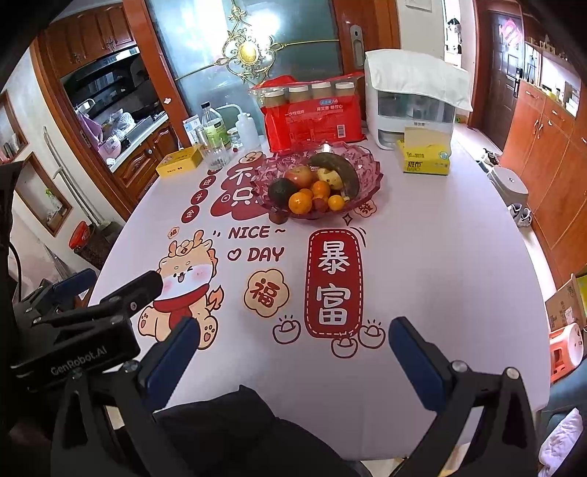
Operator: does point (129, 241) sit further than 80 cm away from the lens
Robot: Nope
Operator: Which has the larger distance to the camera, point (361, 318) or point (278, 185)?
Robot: Point (278, 185) is deeper.
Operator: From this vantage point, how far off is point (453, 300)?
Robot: Close to 30.5 cm.
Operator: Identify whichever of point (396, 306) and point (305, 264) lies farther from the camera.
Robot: That's point (305, 264).
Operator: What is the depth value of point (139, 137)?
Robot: About 127.1 cm from the camera.
